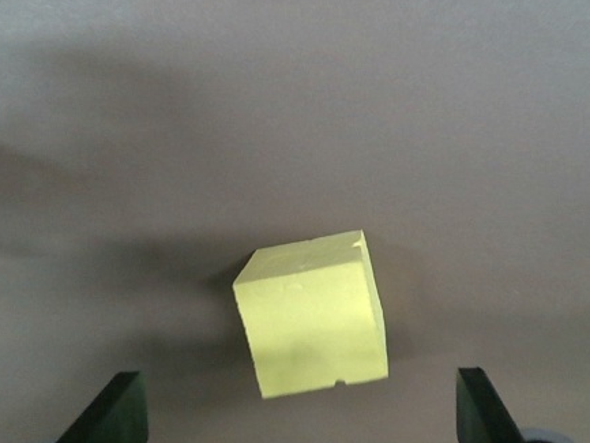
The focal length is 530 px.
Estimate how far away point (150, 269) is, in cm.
30.9
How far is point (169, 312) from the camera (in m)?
0.31
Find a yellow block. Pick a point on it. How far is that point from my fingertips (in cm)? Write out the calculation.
Where the fingertips would meet: at (302, 376), depth ~ 16.4 cm
Yellow block: at (312, 312), depth ~ 23.8 cm
Ahead = object depth - fingertip depth = 23.8 - 16.4 = 7.4 cm
Right of the fingertips ~ 0.0 cm
Down from the fingertips ~ -0.2 cm
Total distance = sqrt(ahead**2 + right**2 + down**2) = sqrt(7.4**2 + 0.0**2 + (-0.2)**2) = 7.4 cm
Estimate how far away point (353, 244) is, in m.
0.27
